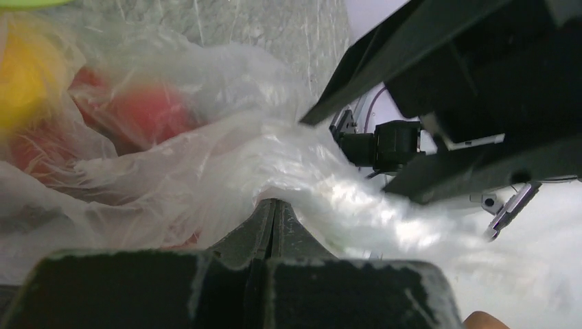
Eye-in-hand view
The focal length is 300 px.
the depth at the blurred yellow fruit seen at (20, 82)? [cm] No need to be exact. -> 14 centimetres
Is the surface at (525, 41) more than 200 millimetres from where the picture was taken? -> no
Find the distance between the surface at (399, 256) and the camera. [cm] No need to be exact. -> 13 centimetres
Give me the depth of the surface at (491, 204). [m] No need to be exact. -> 0.84 metres
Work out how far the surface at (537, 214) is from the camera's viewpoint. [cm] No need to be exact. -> 108 centimetres
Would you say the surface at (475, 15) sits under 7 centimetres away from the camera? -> no
